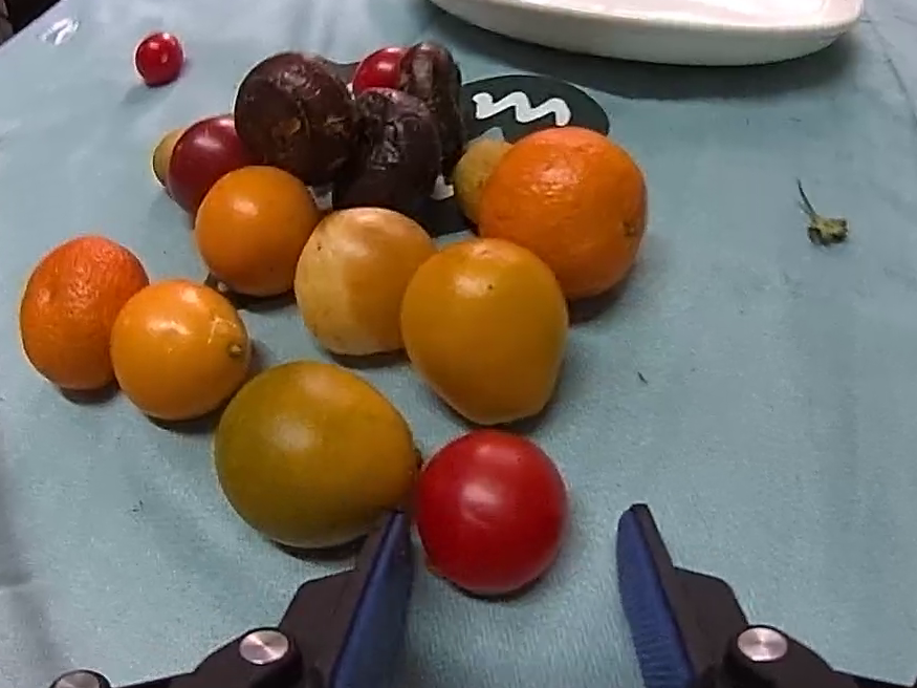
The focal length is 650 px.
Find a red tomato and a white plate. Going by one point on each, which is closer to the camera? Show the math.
Red tomato: at (492, 509), depth: about 11.3 cm
White plate: at (629, 23), depth: about 22.0 cm
Comparison: 11.3 < 22.0
Answer: red tomato
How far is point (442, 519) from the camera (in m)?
0.114
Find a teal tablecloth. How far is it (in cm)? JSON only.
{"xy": [834, 410], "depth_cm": 14.8}
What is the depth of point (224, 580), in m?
0.126
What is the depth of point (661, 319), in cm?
17.0
